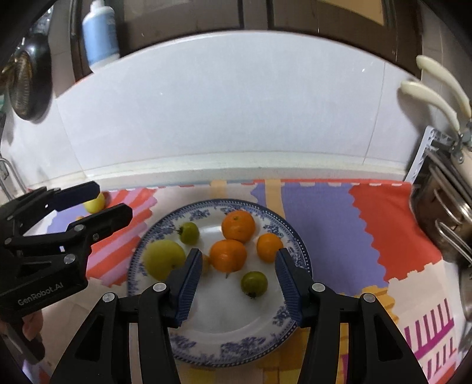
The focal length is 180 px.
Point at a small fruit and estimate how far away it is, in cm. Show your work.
Location: (238, 226)
Edge pixels: (222, 221), (254, 229)
Size in the image = √((254 - 222)² + (229 - 221)²) = 33 px
Actual size ≈ 3.9 cm
Depth = focal length · actual size / size in the image = 180 · 3.9 / 33 = 21.3 cm
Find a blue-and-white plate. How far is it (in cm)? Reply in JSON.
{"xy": [230, 328], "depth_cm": 14.8}
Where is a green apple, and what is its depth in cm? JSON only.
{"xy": [162, 256], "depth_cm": 16.8}
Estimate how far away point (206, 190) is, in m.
0.29
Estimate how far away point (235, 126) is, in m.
0.25
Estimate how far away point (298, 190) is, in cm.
27.8
